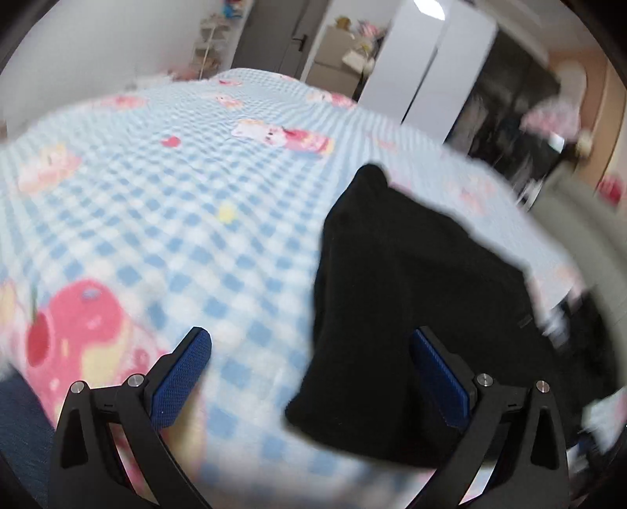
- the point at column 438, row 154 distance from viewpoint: 0.84 metres
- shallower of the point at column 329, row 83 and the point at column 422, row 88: the point at column 422, row 88
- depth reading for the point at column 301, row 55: 1.70 metres
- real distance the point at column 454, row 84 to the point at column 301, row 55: 1.42 metres
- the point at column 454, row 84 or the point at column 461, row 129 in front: the point at column 454, row 84
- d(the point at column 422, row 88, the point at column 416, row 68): 0.18 metres
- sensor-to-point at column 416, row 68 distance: 1.28 metres
